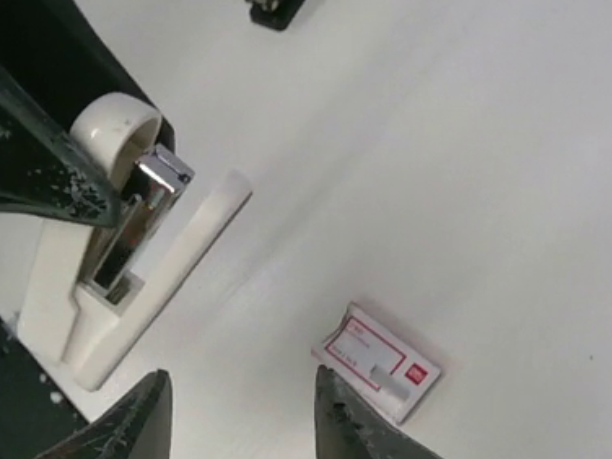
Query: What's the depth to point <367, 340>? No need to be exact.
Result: 15 in
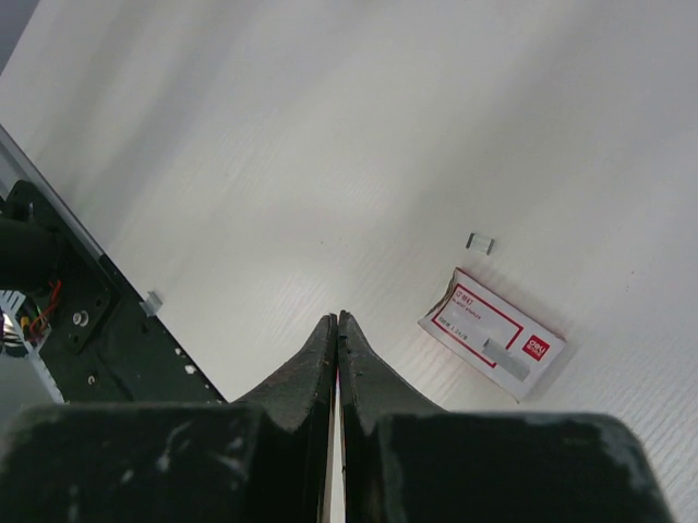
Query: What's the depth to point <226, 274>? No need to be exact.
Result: 13 in
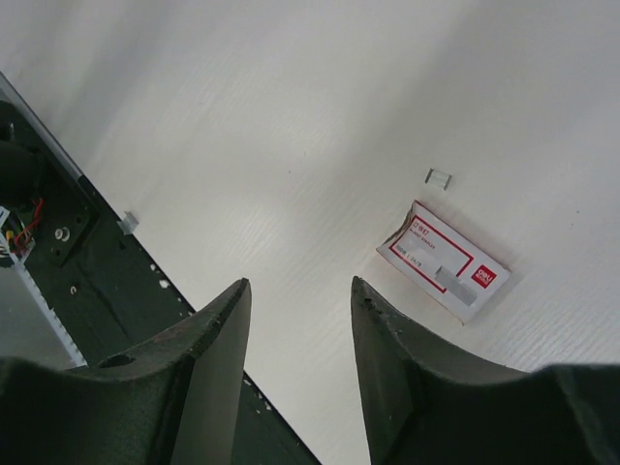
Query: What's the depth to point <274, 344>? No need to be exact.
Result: 11 in
